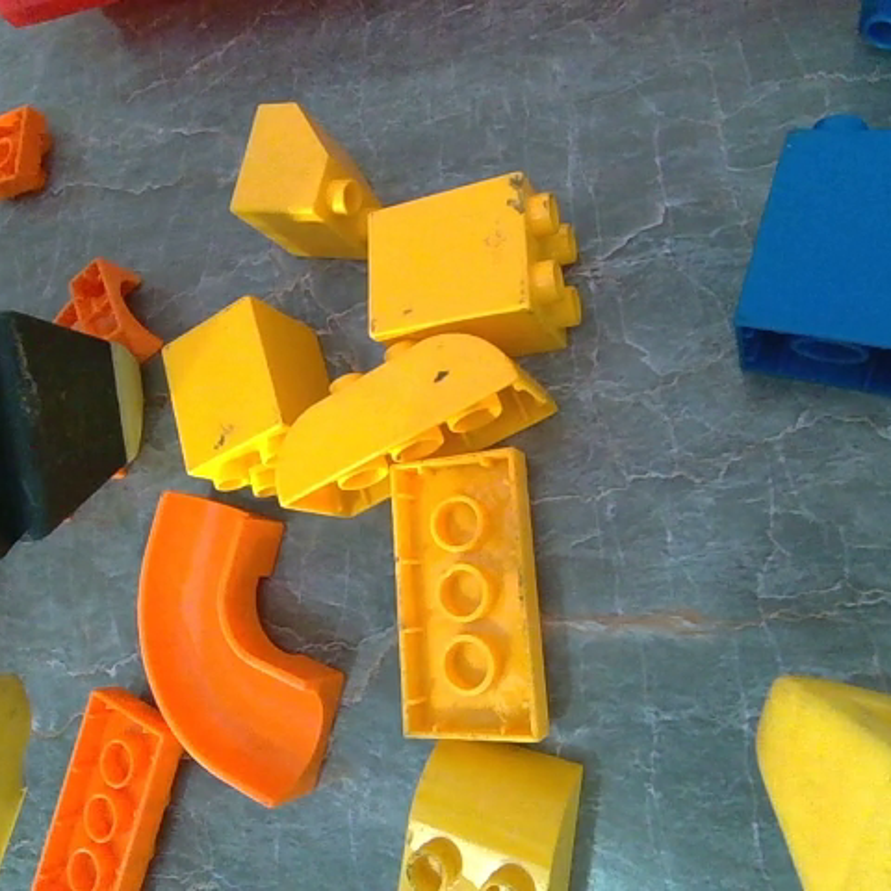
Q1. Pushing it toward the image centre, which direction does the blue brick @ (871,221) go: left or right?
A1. Left

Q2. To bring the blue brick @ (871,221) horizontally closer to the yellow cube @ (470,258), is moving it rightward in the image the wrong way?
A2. Yes

